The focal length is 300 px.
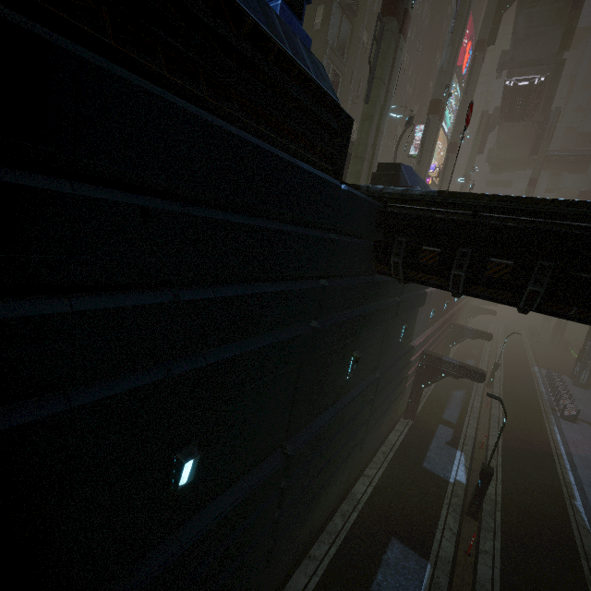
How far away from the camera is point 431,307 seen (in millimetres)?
18625

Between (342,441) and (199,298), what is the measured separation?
849 cm

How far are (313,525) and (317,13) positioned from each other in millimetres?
26902

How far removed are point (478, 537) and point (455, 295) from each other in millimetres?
11983

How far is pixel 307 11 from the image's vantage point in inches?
731

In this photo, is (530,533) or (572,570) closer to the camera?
(572,570)

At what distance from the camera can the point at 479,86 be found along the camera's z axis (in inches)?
2542

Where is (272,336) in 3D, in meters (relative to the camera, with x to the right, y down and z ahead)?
(-0.39, 0.71, 5.08)

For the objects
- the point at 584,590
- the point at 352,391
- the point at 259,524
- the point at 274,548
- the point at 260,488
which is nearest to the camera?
the point at 260,488

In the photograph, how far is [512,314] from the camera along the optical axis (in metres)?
75.1

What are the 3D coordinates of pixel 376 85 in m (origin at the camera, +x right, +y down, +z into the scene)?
(3.89, -10.12, 14.23)

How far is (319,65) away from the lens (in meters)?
5.52

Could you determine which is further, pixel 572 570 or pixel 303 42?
pixel 572 570

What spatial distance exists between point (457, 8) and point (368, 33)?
6.54 metres

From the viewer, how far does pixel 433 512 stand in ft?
42.8

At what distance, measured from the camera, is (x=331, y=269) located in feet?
19.7

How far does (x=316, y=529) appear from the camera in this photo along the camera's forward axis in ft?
36.3

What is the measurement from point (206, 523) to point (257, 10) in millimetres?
7720

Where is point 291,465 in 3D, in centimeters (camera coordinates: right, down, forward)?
(-10, 406, 704)

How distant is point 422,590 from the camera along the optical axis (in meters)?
9.98

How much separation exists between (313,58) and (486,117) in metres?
45.4

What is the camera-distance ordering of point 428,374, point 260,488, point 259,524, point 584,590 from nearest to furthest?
point 260,488
point 259,524
point 584,590
point 428,374
